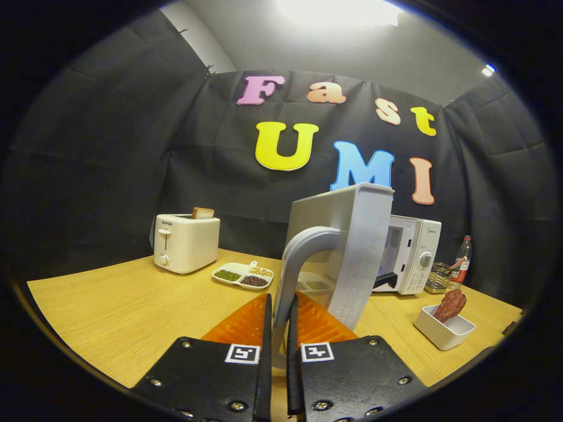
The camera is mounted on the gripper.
Measure how far the door @ x=352, y=246 and the microwave @ x=414, y=258 are from each other. Roughly is fine. Spell it out.
Three hundred ninety-eight millimetres
Estimate the camera's range to the microwave @ x=414, y=258. Roughly is fine. Spell it out.
Three hundred seventy-eight millimetres
how far the spot at x=278, y=110 from the spot at x=369, y=172
Roughly is fine. Spell it out.
Six hundred nineteen millimetres
The spot at x=424, y=201 from the spot at x=247, y=212, distance? Roughly is fine. Spell it out.
Nine hundred one millimetres
Does the spot at x=247, y=212 fall at a range of less than 2000 millimetres from the camera?
Yes
